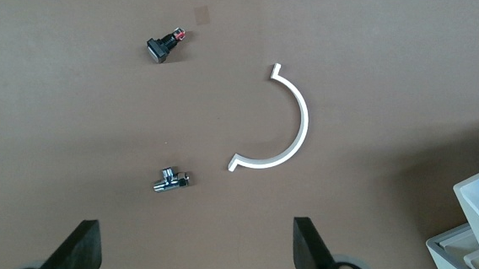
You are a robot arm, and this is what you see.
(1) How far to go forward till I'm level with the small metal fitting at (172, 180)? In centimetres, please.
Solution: The small metal fitting at (172, 180): 38.1 centimetres.
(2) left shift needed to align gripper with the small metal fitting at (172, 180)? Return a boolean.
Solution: true
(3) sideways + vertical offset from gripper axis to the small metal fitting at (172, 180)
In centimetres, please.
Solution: Move 7.0 centimetres to the left and 10.4 centimetres down.
